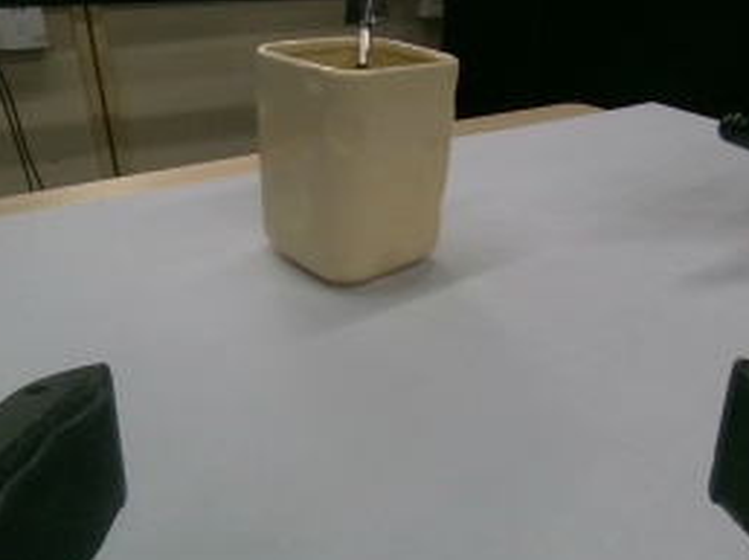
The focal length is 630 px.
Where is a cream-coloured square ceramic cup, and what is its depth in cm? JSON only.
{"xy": [355, 123], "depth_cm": 28.0}
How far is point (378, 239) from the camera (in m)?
0.32
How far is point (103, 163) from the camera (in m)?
1.44
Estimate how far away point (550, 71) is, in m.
1.45
